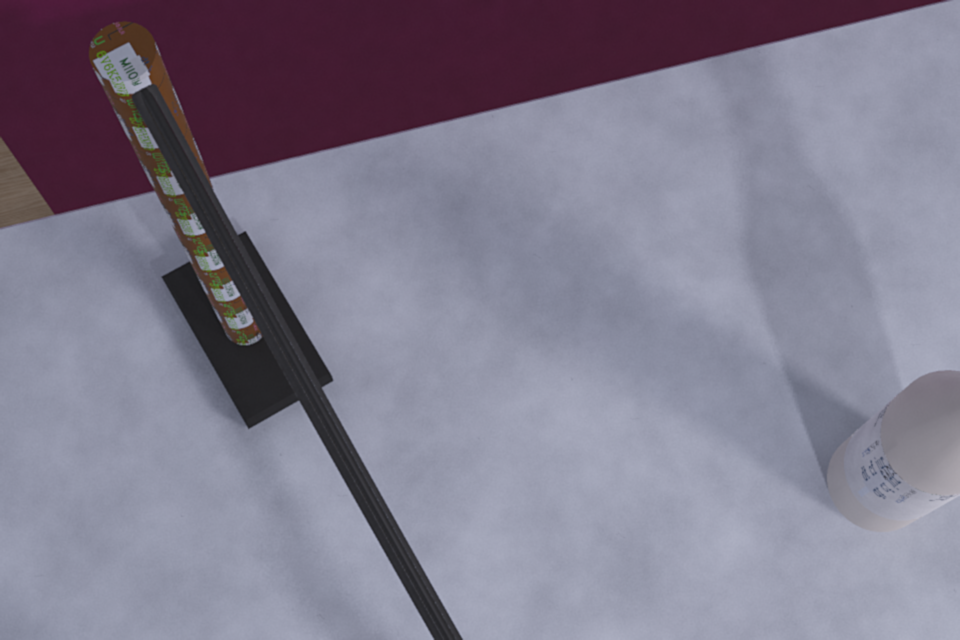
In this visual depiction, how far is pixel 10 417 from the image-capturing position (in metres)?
0.877

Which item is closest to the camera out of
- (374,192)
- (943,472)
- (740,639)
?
(943,472)

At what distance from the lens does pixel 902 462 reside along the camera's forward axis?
744mm

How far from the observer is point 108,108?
1.341 m

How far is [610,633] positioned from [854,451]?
17.2 centimetres

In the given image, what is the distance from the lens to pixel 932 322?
2.970 feet

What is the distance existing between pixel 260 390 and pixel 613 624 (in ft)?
0.805

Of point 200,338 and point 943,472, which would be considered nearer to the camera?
point 943,472

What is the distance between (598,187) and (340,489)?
24.7cm

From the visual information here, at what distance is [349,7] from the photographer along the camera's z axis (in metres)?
1.287

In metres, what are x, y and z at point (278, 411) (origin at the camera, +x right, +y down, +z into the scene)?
(-0.119, 0.054, 0.877)

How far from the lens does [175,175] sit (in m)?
0.575

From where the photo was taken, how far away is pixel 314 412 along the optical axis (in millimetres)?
606

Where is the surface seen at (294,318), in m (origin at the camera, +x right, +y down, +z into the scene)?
(-0.111, -0.001, 0.883)

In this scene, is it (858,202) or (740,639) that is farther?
(858,202)

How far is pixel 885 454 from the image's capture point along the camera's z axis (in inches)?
29.96

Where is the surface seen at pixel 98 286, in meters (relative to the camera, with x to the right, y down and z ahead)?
(-0.232, -0.020, 0.903)

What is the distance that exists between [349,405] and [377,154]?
163 mm

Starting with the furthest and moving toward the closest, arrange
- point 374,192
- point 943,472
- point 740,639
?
point 374,192 → point 740,639 → point 943,472

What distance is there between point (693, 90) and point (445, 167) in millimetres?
168

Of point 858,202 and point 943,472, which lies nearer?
point 943,472

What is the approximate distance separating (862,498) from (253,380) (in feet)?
1.163

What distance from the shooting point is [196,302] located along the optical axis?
0.885 meters
